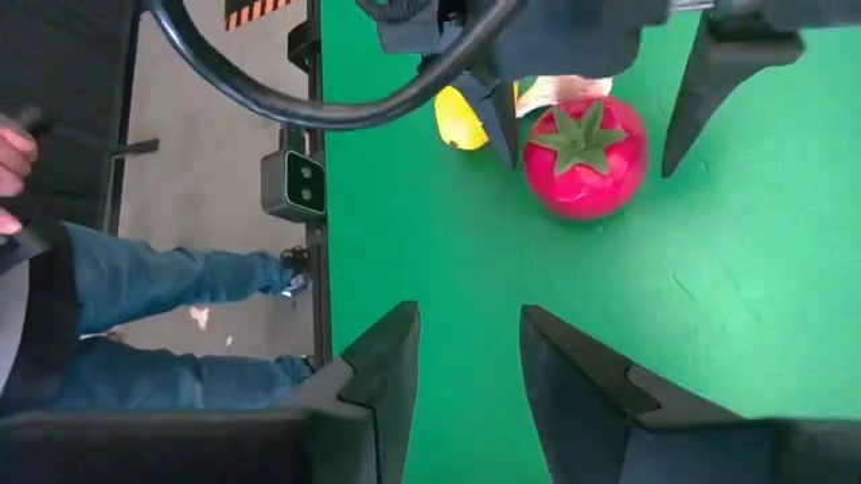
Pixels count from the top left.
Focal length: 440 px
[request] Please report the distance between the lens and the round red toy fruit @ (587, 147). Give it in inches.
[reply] 8.7 inches
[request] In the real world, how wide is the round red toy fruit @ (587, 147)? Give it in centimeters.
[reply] 6.1 centimeters
